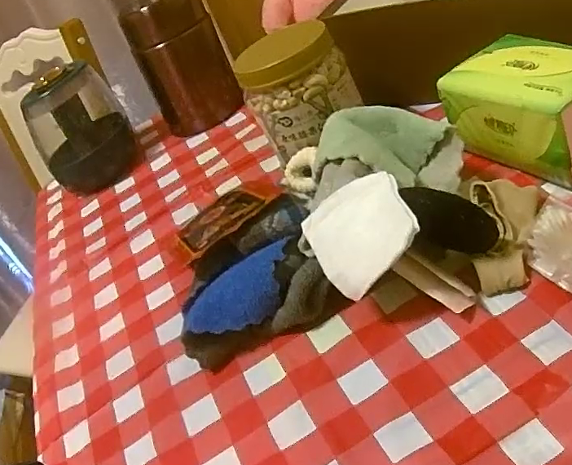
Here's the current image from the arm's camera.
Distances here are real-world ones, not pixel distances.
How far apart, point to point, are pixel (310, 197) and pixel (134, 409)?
0.229 metres.
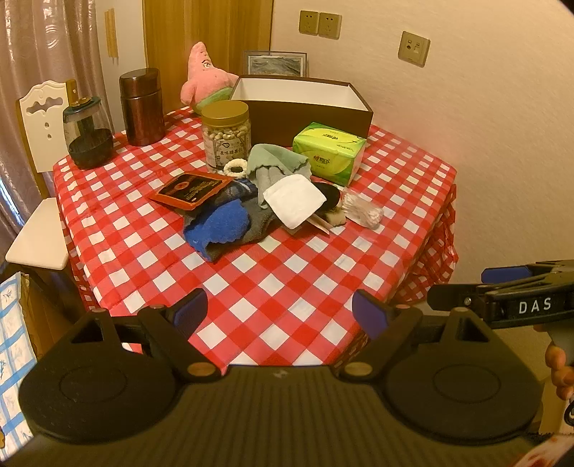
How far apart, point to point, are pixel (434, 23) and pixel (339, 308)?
0.751 metres.
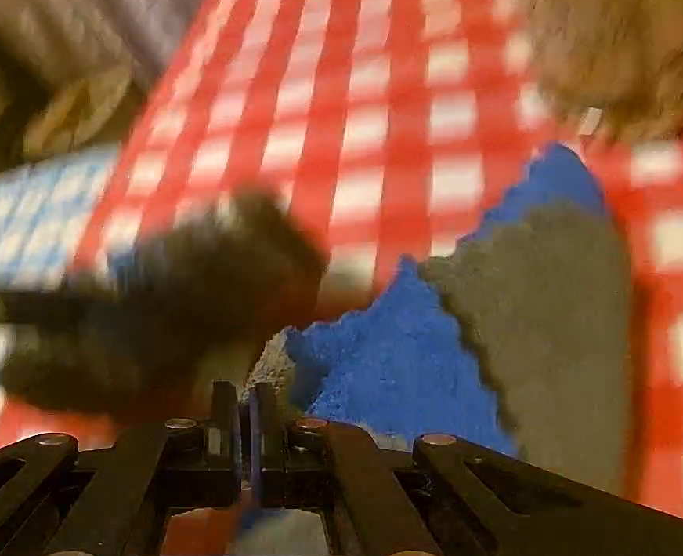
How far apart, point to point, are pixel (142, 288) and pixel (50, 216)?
0.889 metres.
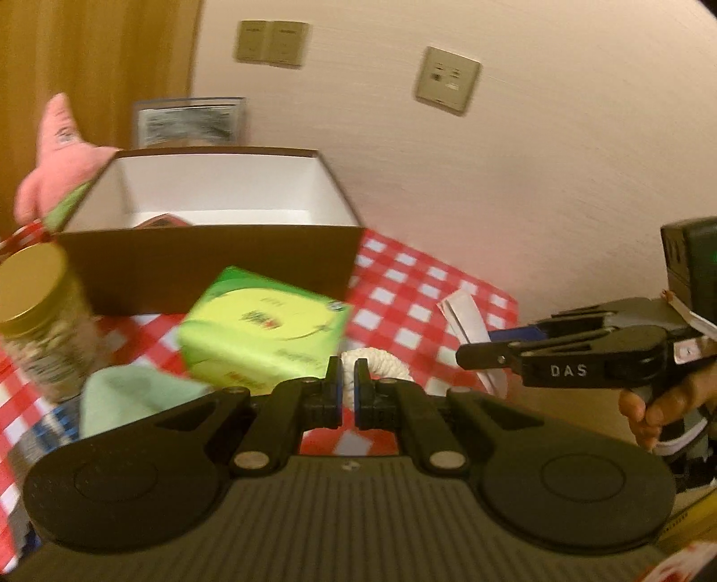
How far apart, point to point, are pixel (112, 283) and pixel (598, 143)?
0.652 metres.
